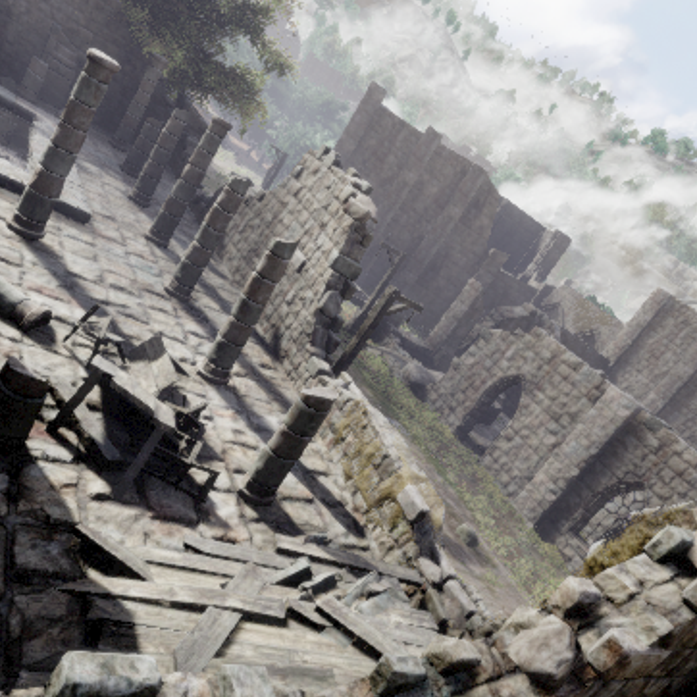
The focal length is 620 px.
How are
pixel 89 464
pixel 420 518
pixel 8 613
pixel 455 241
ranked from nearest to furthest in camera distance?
pixel 8 613 → pixel 89 464 → pixel 420 518 → pixel 455 241

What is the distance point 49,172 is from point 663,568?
1319 centimetres

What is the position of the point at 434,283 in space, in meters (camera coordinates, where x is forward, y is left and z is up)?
(49.34, -7.01, 5.01)

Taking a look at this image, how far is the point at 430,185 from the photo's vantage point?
155 ft

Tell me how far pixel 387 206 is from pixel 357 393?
3566 centimetres

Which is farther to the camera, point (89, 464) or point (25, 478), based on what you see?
point (89, 464)

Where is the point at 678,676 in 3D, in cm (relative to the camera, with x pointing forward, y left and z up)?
(575, -334, -332)

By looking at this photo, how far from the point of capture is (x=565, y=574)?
781 inches

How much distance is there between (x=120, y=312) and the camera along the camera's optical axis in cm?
1332

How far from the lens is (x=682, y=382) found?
38.8 m

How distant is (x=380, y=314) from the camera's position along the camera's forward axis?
59.4ft

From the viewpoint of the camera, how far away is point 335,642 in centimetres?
725

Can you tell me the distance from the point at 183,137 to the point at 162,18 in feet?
15.2

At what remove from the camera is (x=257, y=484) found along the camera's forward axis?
9968mm

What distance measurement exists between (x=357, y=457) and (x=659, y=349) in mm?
35942

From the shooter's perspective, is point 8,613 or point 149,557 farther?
point 149,557

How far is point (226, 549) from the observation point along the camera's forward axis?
8.41 meters

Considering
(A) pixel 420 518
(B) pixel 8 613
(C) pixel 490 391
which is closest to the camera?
(B) pixel 8 613

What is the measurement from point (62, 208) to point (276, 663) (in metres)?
13.2

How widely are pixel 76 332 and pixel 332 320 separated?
628 centimetres

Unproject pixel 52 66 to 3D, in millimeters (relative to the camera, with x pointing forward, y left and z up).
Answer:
(26011, 11438, 10919)

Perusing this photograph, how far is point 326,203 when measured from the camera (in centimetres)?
1685

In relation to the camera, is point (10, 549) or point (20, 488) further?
point (20, 488)
